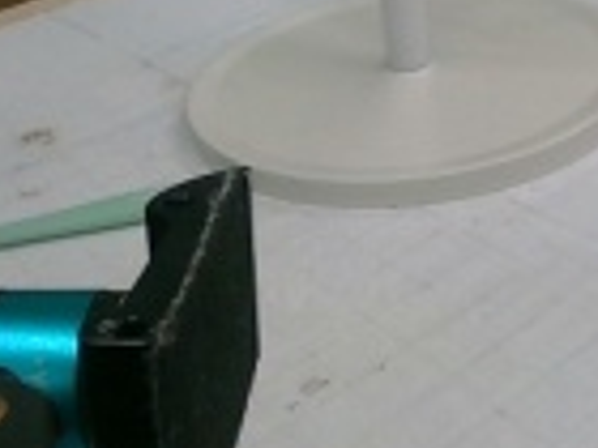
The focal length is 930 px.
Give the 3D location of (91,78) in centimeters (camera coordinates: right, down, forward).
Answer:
(-10.9, -7.8, 50.7)

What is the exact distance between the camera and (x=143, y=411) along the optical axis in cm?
7.2

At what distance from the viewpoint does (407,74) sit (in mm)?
420

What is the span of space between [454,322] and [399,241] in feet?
0.17

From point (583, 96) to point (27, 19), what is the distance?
1.324 ft

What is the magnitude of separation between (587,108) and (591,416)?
0.519 feet

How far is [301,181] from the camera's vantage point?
362 mm

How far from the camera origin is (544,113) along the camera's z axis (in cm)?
37.0

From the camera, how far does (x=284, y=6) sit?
1.822ft

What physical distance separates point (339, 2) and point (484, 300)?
0.27m

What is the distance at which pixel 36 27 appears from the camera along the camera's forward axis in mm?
592

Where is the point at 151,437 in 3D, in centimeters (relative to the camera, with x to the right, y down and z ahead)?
(-1.1, 1.6, 7.2)

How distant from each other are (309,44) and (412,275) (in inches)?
7.49

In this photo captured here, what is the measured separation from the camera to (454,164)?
1.148ft

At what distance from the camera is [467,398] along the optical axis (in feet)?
0.86

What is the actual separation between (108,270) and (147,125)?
0.12 metres

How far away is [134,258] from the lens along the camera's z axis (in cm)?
35.3

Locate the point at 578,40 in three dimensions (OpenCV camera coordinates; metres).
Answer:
(0.131, -0.086, 0.420)
